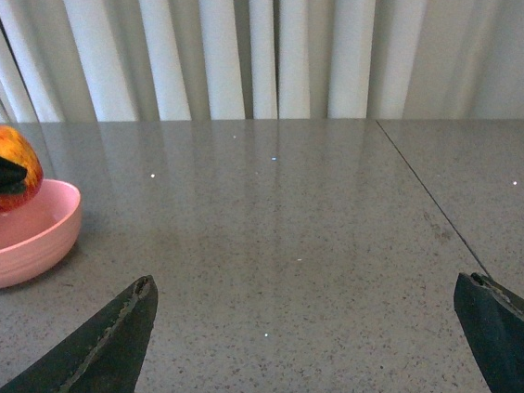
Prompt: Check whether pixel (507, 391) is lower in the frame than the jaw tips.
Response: Yes.

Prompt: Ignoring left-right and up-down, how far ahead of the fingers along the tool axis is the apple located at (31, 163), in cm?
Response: Roughly 18.4 cm ahead of the tips.

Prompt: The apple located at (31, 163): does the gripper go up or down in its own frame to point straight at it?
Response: It's down.

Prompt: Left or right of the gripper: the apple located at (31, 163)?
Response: Going by the photo, left.

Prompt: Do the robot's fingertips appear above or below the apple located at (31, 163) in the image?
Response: The robot's fingertips appear below the apple located at (31, 163) in the image.

